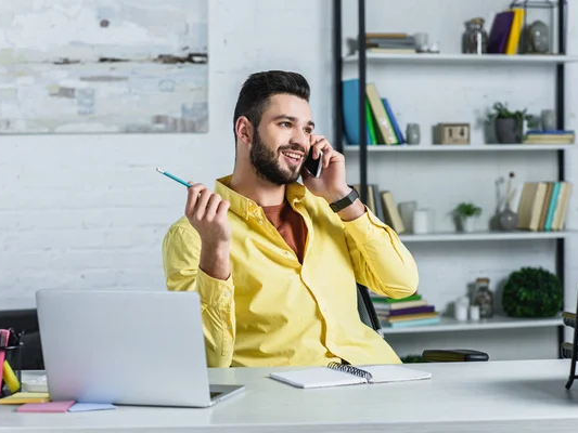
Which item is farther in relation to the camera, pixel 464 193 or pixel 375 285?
pixel 464 193

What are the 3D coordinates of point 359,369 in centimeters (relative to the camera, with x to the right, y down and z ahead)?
(15, 32, 194)

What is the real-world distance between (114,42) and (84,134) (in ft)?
1.35

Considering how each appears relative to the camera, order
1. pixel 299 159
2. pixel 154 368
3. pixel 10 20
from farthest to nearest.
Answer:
pixel 10 20 → pixel 299 159 → pixel 154 368

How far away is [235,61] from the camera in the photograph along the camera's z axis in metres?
4.05

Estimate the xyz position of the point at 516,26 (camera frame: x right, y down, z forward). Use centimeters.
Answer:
(102, -86, 416)

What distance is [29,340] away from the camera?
3.41 m

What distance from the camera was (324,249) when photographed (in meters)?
2.51

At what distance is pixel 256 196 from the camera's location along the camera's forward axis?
8.44 ft

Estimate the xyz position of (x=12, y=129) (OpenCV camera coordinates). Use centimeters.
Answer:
(-115, -36, 386)

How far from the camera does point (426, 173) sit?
14.2 ft

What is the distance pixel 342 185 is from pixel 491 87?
2133 mm

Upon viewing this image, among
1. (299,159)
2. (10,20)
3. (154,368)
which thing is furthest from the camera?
(10,20)

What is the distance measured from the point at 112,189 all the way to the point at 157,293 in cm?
242

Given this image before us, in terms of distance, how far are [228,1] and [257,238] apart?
74.2 inches

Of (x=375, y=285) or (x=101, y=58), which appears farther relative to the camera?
(x=101, y=58)

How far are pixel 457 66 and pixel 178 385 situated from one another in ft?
9.92

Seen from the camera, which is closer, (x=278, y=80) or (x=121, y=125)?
(x=278, y=80)

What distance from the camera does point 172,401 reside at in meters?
1.65

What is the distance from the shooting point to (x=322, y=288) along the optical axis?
244cm

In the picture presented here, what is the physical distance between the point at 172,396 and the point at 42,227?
96.4 inches

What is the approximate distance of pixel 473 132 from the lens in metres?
4.36

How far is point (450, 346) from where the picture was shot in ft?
14.2
